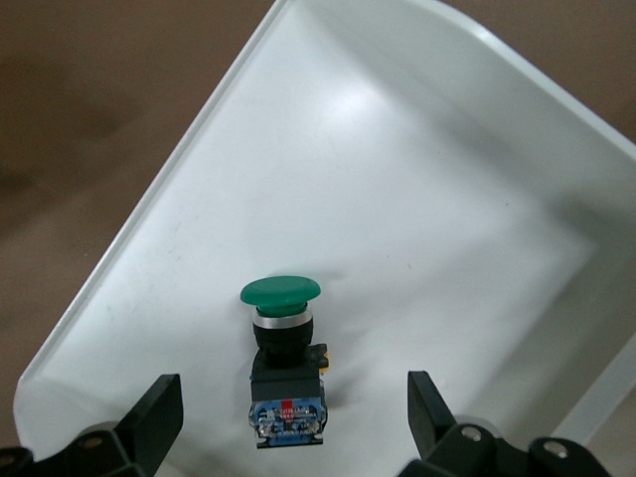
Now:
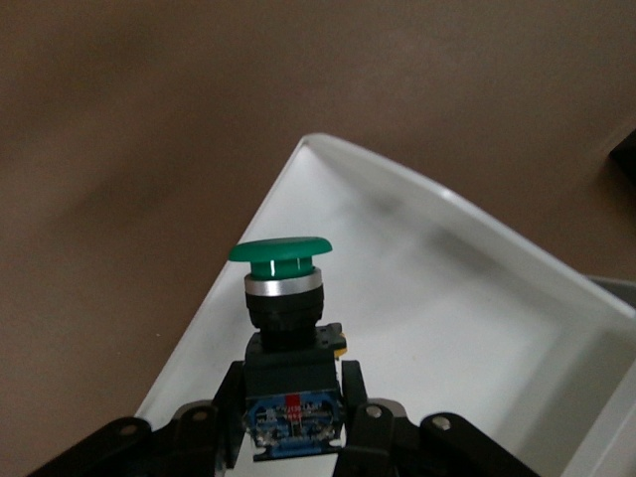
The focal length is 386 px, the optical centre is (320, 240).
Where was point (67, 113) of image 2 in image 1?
out of view
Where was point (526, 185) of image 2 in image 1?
hidden
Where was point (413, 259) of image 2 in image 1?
[418, 147]
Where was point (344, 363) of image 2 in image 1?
on the gripper
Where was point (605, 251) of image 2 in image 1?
out of view
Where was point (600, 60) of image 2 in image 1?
out of view
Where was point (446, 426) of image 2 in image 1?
on the gripper
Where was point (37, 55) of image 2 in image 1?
out of view
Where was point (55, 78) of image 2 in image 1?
out of view
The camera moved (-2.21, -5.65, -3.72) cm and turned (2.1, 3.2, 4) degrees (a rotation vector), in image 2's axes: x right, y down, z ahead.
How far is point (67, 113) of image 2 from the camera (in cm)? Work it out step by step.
Same point in image 1: out of view, so can't triangulate
Depth ~ 30.1 cm
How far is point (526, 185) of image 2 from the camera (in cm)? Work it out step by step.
Same point in image 1: hidden, so can't triangulate
Depth ~ 33.3 cm
